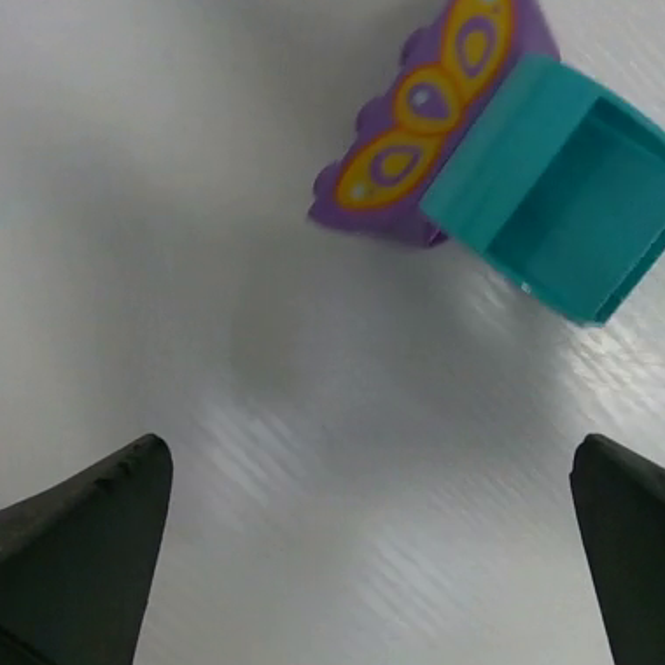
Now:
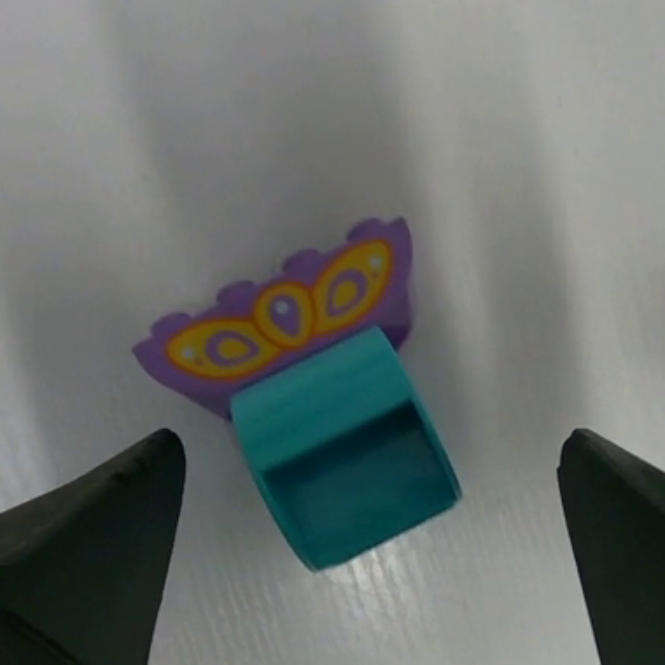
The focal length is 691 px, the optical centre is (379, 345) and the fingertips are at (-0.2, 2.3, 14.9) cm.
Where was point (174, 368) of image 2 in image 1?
[353, 212]
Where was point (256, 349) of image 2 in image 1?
[418, 150]
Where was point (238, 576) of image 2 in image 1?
[485, 386]
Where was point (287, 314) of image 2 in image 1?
[429, 100]
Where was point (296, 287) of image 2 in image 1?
[424, 71]
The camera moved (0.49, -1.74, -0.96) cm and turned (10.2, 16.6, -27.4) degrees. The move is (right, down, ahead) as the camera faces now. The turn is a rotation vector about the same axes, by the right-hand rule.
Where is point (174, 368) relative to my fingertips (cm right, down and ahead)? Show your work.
Same point in image 1: (353, 212)
Lens distortion: small
With the camera's turn undone = (353, 212) rotated by (-10.2, -16.6, 27.4) degrees = (192, 285)
Disparity in y = 285 - 368 = -83 px
Pixels from centre = 285 - 345 = -60 px
Depth = (focal length · move down - pixels from centre · move ahead) / disparity = (691 · (-1.74) - (-60) · (-0.96)) / (-83) = (-1202.34 - 57.6) / (-83) = -1259.94 / (-83) = 15.2 cm
Right of the camera = (x - centre x) · depth / focal length = (174 - 379) · 15.2 / 691 = -4.5 cm
Down from the camera = (y - centre y) · depth / focal length = (368 - 345) · 15.2 / 691 = 0.5 cm
Offset = (right, down, depth) - fingertips = (-4.5, 0.5, 15.2) - (-0.2, 2.3, 14.9) = (-4.3, -1.8, 0.3) cm
Between the fingers? no
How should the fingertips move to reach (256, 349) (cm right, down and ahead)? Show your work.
Same point in image 1: (418, 150)
Lens distortion: small
With the camera's turn undone = (418, 150) rotated by (-10.2, -16.6, 27.4) degrees = (280, 265)
Disparity in y = 265 - 349 = -84 px
Pixels from centre = 265 - 345 = -80 px
Depth = (focal length · move down - pixels from centre · move ahead) / disparity = (691 · (-1.74) - (-80) · (-0.96)) / (-84) = (-1202.34 - 76.8) / (-84) = -1279.14 / (-84) = 15.2 cm
Right of the camera = (x - centre x) · depth / focal length = (256 - 379) · 15.2 / 691 = -2.7 cm
Down from the camera = (y - centre y) · depth / focal length = (349 - 345) · 15.2 / 691 = 0.1 cm
Offset = (right, down, depth) - fingertips = (-2.7, 0.1, 15.2) - (-0.2, 2.3, 14.9) = (-2.5, -2.2, 0.3) cm
Between the fingers? no
